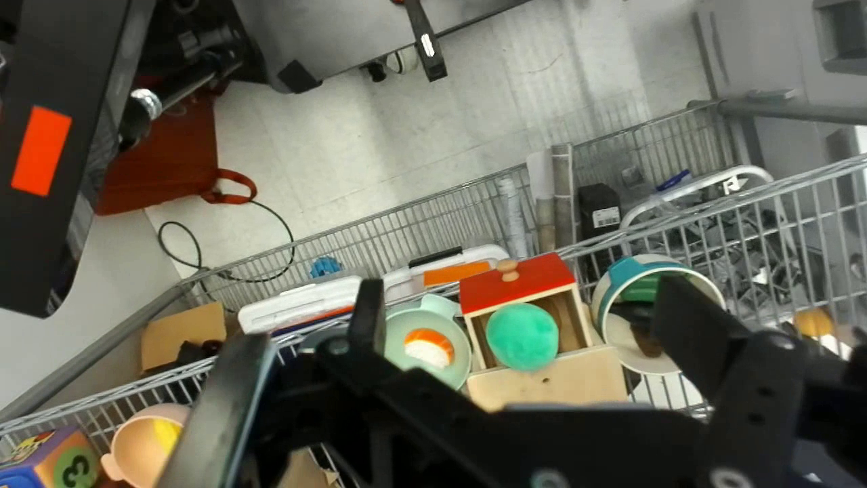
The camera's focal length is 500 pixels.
I'm wondering how far the slice at x=429, y=348 is from the green ball at x=522, y=336. No need to be exact. -> 157 millimetres
Compare the depth of the pale green pot at x=395, y=339 and the green ball at x=522, y=336; which is closer to the camera? -> the green ball
Tell me if the green ball at x=522, y=336 would slide into a 140 millimetres opening without touching the sides. True or false? -> true
Quick one: depth of the slice at x=429, y=348? No need to be exact. -> 569 millimetres
